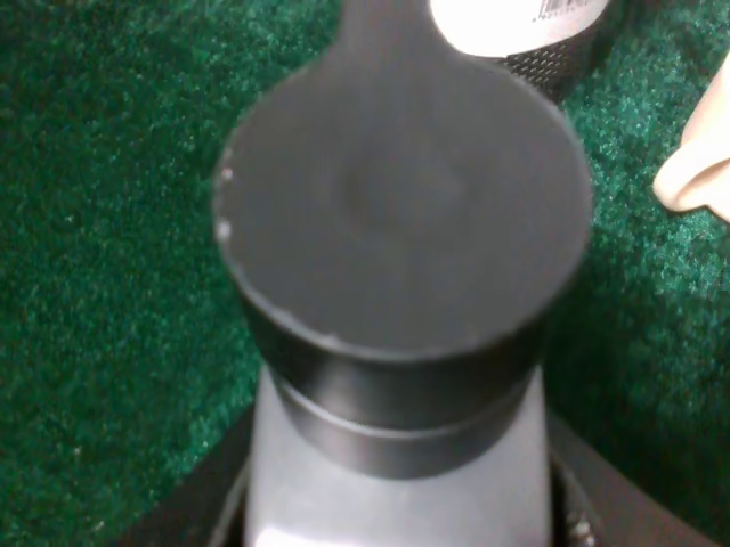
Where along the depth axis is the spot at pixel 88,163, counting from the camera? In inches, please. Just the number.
9.1
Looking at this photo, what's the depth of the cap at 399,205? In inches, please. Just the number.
2.8
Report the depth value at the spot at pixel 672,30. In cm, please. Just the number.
25.9
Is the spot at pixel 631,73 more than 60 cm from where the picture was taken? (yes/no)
no
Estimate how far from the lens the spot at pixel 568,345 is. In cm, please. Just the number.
19.9
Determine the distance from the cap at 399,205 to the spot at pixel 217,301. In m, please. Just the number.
0.146
